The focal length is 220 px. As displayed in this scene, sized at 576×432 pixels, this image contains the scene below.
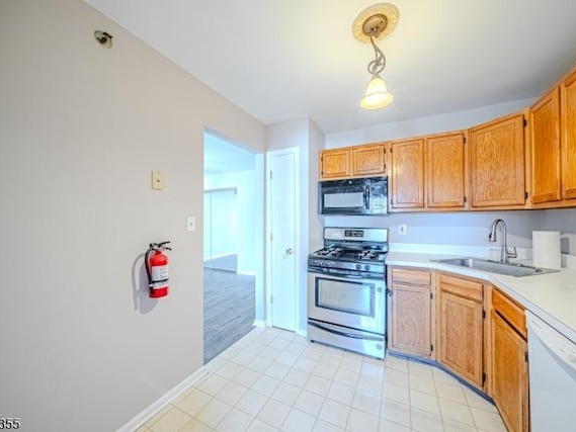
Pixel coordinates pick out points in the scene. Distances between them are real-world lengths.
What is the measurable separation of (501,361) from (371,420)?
3.02 feet

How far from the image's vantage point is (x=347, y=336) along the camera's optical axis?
2176 mm

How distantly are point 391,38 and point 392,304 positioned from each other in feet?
6.90

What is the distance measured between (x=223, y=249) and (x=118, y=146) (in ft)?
15.9

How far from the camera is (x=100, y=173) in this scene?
127 centimetres

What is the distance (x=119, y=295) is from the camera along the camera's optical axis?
1356mm

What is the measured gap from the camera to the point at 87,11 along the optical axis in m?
1.21

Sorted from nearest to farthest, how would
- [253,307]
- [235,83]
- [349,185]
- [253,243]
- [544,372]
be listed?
1. [544,372]
2. [235,83]
3. [349,185]
4. [253,307]
5. [253,243]

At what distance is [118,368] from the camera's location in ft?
4.42

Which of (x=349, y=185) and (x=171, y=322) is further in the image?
(x=349, y=185)

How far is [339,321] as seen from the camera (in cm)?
222

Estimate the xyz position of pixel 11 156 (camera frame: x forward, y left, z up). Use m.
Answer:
(0.98, 1.20, 0.26)

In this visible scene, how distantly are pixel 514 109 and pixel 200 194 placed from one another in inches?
123

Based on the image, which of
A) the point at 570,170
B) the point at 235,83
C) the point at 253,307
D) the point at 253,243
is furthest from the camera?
the point at 253,243

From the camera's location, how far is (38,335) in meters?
1.05

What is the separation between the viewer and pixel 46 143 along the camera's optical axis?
1.07 m

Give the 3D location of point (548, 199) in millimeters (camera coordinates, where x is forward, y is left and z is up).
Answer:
(1500, -1766, 110)

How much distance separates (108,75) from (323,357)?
106 inches

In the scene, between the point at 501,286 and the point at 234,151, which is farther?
the point at 234,151

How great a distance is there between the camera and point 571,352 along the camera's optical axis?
0.83 meters

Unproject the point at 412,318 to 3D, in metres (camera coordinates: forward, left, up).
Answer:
(2.02, -1.14, -0.93)

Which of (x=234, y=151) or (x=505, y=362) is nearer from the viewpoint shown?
(x=505, y=362)

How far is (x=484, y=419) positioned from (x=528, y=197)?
5.27 ft
